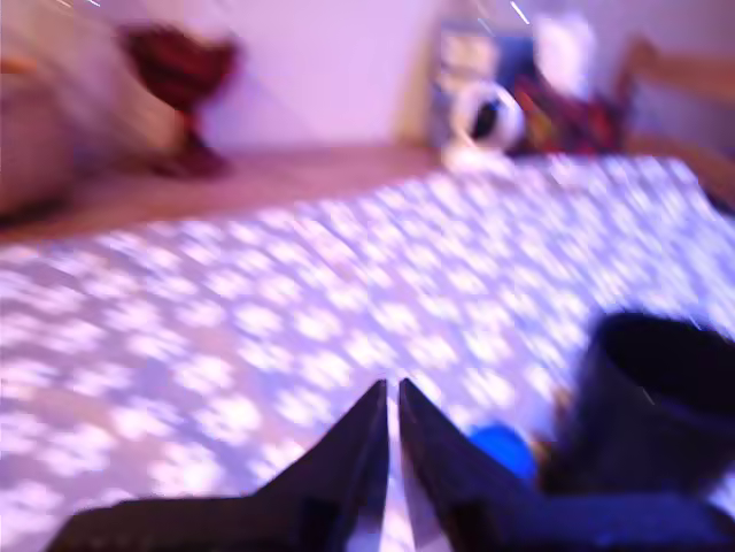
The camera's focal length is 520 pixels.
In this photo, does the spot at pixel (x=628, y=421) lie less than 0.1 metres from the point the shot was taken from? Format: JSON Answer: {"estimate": false}
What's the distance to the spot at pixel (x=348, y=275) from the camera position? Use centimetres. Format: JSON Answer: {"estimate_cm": 44.7}
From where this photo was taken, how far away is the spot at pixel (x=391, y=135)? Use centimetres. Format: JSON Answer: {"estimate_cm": 79.2}
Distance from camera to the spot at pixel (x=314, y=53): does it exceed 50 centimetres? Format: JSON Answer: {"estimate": true}
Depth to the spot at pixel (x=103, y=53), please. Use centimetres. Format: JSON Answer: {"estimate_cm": 56.4}
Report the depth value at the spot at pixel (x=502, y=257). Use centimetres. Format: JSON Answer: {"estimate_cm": 50.3}
